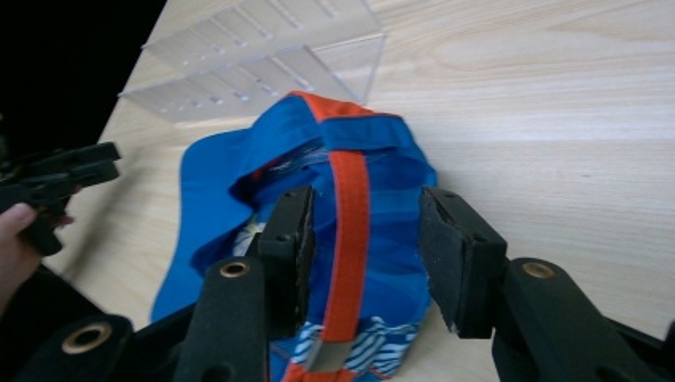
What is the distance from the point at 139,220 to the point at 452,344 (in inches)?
14.17

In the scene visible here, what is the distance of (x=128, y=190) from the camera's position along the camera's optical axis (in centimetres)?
43.7

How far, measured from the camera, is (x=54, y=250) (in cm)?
41.0

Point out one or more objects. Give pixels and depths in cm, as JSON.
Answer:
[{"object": "orange back strap", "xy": [347, 231], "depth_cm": 13.1}]

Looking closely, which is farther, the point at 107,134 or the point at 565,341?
the point at 107,134

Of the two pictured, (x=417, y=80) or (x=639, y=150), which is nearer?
(x=639, y=150)

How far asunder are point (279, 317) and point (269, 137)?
0.157 meters

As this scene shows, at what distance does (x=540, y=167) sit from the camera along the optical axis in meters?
0.161

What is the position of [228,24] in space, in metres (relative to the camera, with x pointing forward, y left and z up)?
(0.303, 0.095, 0.148)

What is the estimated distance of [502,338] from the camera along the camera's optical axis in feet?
0.229

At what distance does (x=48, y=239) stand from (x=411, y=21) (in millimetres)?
456

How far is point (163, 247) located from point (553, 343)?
35.0 cm

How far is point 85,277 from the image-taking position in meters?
0.414

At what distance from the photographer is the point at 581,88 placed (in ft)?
0.535

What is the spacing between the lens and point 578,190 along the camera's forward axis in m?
0.149

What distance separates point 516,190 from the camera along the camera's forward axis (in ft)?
0.539

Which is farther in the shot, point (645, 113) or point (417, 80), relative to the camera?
point (417, 80)

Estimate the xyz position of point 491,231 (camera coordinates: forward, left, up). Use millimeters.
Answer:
(75, -34, -9)
